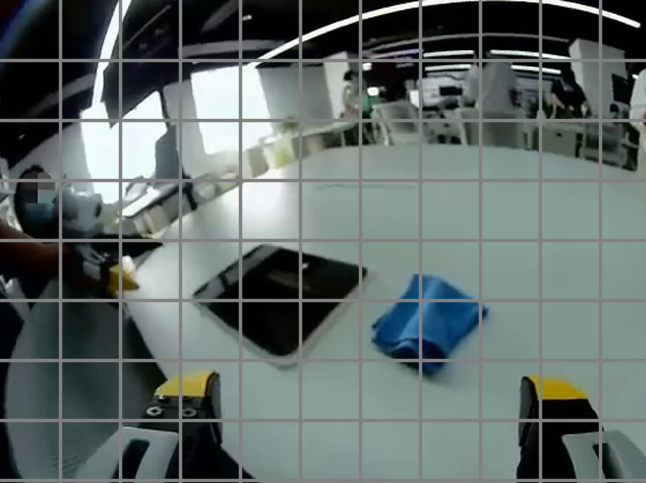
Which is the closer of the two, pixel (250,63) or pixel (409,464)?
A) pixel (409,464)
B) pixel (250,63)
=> A) pixel (409,464)
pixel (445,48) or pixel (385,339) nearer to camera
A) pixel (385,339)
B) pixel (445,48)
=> A) pixel (385,339)
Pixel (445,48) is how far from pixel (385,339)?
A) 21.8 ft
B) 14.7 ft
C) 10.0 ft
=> A) 21.8 ft
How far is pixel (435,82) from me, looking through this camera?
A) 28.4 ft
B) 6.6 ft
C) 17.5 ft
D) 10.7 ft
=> C) 17.5 ft
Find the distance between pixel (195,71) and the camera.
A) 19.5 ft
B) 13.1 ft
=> B) 13.1 ft
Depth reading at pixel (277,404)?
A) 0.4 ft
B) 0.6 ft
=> B) 0.6 ft
